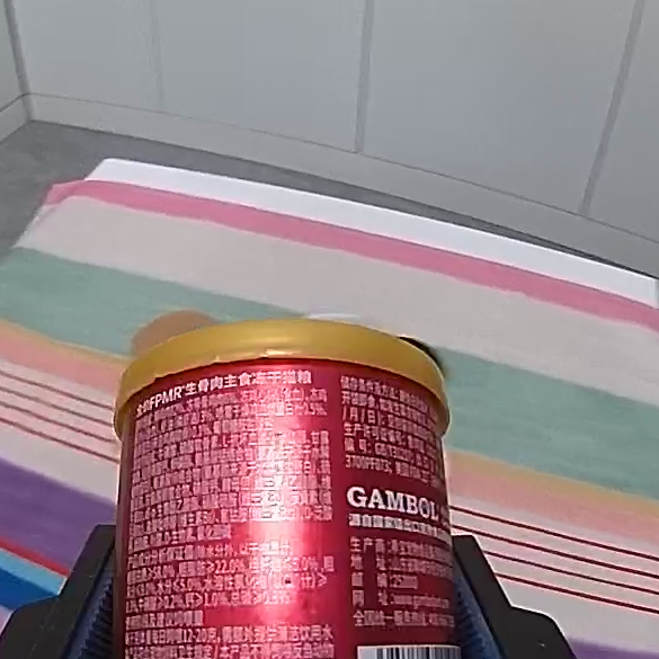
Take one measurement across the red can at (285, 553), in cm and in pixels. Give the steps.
Real size ≈ 4.8 cm
Endpoints: (115, 553), (451, 553)
Size in pixels = 451 - 115 = 336 px
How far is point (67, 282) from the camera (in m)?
0.55
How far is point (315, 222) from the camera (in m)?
0.60
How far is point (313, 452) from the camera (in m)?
0.09
